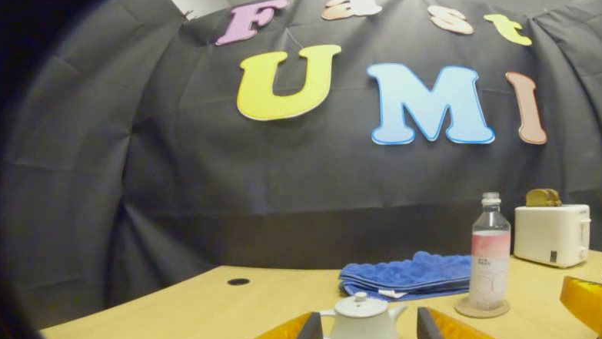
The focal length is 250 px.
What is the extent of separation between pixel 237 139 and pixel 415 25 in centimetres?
79.3

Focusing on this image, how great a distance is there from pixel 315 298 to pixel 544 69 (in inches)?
48.42

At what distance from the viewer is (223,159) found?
749mm

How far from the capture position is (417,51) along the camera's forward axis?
69.8 centimetres

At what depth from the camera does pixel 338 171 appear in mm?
670

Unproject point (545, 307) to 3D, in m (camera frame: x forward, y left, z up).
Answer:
(0.168, -0.354, -0.227)

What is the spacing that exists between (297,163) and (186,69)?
0.721 m

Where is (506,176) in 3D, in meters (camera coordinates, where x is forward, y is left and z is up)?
(0.527, -0.579, 0.000)

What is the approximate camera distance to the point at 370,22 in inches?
30.44

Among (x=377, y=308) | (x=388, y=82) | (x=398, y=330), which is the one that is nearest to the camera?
(x=377, y=308)

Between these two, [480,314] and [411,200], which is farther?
[411,200]

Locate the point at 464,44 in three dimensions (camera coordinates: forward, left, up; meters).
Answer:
(0.660, -0.545, 0.571)

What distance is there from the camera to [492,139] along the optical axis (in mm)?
557

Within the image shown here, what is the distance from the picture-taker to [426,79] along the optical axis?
2.170 feet

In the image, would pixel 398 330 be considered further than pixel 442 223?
No

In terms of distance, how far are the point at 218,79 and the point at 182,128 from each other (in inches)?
9.11

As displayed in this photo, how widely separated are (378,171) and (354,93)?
286 mm

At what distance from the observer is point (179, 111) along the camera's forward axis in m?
0.823

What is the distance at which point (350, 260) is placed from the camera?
62.0 centimetres

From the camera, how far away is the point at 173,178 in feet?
2.522

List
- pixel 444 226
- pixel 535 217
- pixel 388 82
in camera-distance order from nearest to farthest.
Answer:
pixel 535 217 → pixel 444 226 → pixel 388 82

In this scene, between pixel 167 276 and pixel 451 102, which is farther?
pixel 167 276

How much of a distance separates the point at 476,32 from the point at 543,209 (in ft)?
2.699
